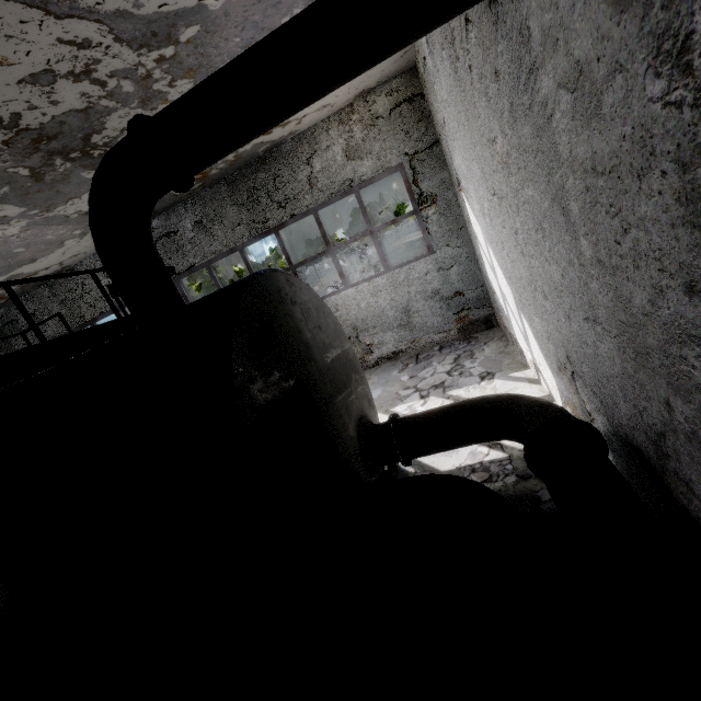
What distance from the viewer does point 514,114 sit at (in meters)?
3.14

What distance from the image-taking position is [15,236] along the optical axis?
317 inches

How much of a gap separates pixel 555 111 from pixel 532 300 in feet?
9.66

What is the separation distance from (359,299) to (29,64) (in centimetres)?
783

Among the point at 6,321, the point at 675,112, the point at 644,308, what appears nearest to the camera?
the point at 675,112

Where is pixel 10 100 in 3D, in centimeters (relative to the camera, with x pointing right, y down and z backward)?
(-427, -314, -440)

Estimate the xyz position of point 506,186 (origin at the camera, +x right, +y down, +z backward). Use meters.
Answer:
(1.87, -1.97, -4.21)

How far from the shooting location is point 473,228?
8227 mm

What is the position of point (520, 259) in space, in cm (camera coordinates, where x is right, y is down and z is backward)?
(231, -124, -476)

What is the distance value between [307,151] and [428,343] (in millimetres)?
6343

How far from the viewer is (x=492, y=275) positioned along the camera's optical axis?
7906mm

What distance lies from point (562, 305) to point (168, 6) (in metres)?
5.61

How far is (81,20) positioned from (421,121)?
7.11 metres

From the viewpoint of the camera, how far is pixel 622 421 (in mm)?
3131

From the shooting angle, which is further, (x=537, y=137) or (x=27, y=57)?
(x=27, y=57)

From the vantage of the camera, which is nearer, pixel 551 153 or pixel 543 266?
pixel 551 153

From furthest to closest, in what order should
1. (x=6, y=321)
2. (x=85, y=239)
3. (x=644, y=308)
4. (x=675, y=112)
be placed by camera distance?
(x=6, y=321)
(x=85, y=239)
(x=644, y=308)
(x=675, y=112)

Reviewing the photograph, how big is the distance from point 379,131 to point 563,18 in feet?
26.3

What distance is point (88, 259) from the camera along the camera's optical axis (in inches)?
465

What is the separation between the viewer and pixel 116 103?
527cm

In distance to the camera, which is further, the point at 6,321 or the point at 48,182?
the point at 6,321

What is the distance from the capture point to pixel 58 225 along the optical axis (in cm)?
846

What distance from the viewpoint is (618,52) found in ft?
5.24
